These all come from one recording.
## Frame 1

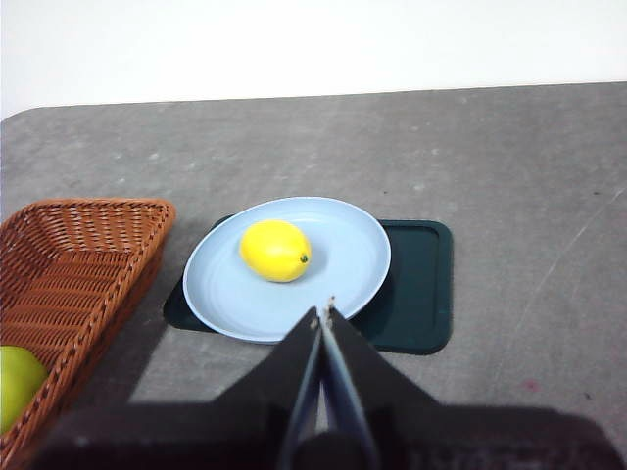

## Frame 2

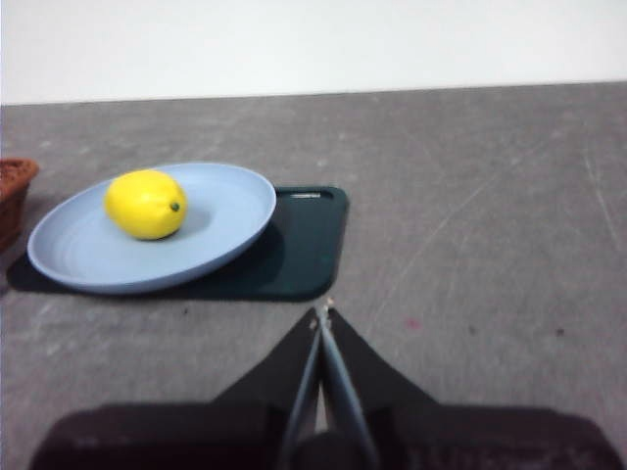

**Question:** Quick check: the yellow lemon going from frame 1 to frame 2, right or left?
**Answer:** left

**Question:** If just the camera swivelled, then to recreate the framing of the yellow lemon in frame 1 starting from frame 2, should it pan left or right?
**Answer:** left

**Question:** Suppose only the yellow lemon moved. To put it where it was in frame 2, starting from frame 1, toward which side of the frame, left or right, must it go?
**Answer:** left

